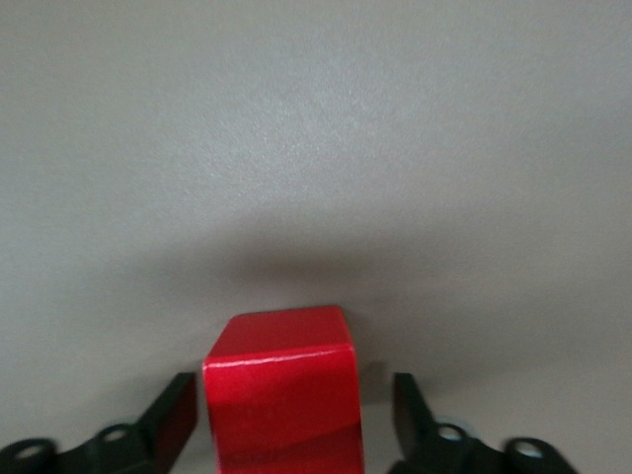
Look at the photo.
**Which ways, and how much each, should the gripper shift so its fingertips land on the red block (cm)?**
Left by 0.2 cm, up by 2.6 cm, back by 4.2 cm.

